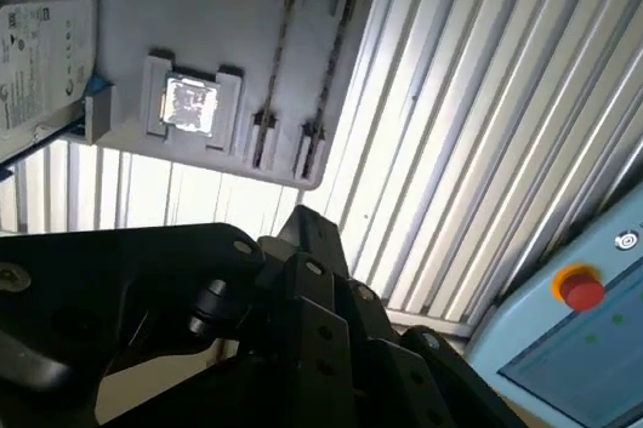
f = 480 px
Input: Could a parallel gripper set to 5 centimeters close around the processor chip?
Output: Yep.
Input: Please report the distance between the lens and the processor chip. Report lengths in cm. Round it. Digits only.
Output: 33
